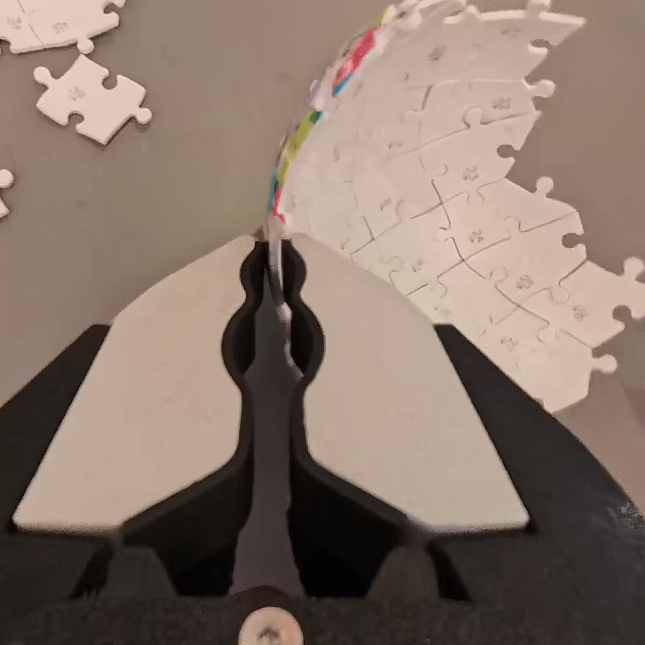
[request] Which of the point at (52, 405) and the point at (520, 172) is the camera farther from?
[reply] the point at (520, 172)
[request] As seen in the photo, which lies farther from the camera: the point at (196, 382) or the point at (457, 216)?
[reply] the point at (457, 216)
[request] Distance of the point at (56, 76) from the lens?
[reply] around 6.8 inches
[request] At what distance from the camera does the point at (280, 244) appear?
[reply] around 4.7 inches
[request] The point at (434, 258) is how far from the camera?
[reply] around 7.3 inches
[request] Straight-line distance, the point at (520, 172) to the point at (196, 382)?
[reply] around 7.6 inches
